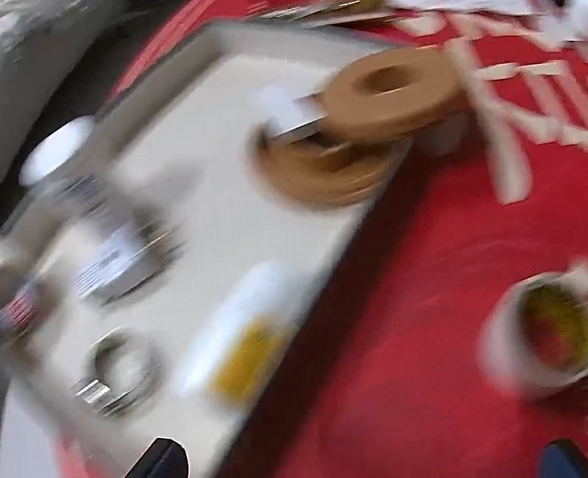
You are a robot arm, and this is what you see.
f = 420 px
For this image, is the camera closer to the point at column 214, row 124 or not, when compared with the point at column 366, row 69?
No.
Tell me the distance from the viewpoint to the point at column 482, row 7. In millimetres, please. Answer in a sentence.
Along the camera's viewing axis, the point at column 482, row 7 is 334 mm out.
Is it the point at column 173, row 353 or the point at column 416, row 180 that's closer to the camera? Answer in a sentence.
In the comparison between the point at column 173, row 353 and the point at column 416, row 180, the closer to the camera is the point at column 173, row 353.
